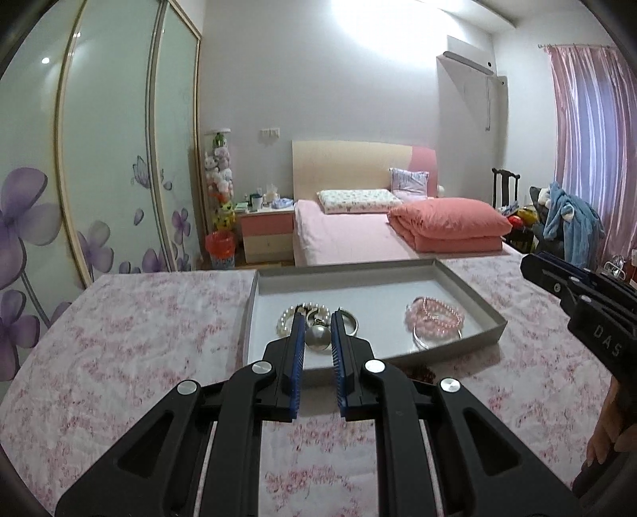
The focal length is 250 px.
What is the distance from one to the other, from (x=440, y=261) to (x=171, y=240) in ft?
5.394

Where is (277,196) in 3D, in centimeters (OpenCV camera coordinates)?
(-35.9, -55.2, 212.1)

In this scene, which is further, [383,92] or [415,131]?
[415,131]

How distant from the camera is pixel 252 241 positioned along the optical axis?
2.046 metres

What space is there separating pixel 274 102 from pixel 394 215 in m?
1.480

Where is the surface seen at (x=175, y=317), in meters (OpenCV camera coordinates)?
(-0.215, 0.089, 0.319)

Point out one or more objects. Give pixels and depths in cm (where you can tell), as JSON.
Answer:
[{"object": "silver bangle", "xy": [353, 320]}, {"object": "thin clear bangle", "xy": [434, 340]}, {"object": "pink floral cloth", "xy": [139, 338], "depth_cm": 26.8}, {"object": "shallow grey tray", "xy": [469, 290], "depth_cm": 33.2}, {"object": "folded salmon quilt", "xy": [450, 230], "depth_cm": 118.7}]

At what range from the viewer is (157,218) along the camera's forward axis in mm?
1308

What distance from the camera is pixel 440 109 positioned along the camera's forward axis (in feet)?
6.796

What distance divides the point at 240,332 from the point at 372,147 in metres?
2.242

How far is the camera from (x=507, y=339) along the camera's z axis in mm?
260

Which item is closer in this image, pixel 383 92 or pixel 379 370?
pixel 379 370

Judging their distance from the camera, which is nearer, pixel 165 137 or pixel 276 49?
pixel 165 137

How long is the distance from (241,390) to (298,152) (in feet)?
7.353

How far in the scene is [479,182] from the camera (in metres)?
2.457

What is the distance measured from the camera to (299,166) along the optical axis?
6.922ft

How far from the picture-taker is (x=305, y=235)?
1.532m

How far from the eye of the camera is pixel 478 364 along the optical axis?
23.2cm
